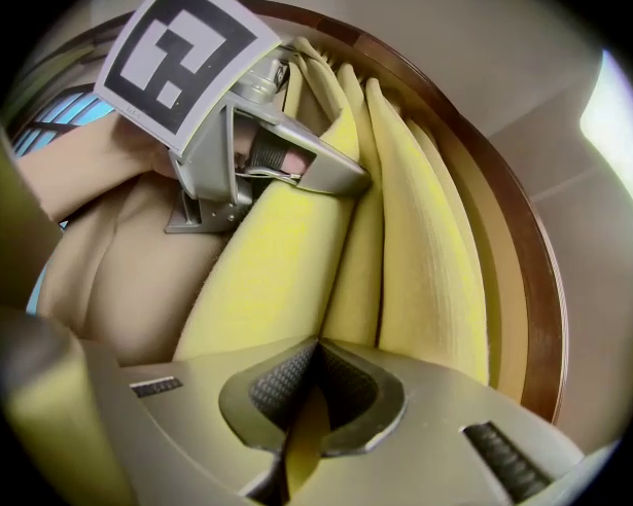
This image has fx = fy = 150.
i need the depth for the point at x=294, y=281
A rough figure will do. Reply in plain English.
Close to 11 centimetres.

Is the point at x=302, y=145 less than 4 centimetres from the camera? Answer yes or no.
no

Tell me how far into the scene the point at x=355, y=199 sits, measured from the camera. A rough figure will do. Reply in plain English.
About 13 centimetres.

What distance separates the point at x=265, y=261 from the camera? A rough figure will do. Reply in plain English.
Roughly 11 centimetres from the viewpoint.

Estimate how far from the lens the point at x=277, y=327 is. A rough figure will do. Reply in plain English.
Roughly 10 centimetres from the viewpoint.

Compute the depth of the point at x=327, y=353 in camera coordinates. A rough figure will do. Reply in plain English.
9 centimetres or so.

